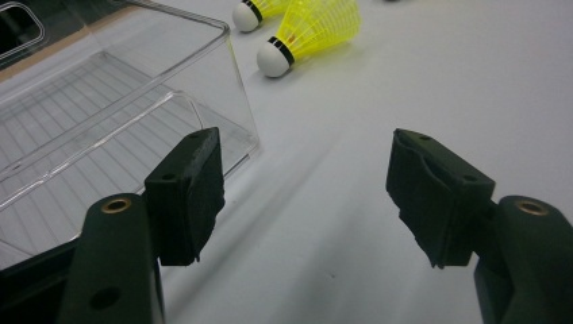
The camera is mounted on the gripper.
pixel of the shuttlecock: (311, 27)
point (207, 251) camera distance (cm): 15
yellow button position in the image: Yellow button not found.
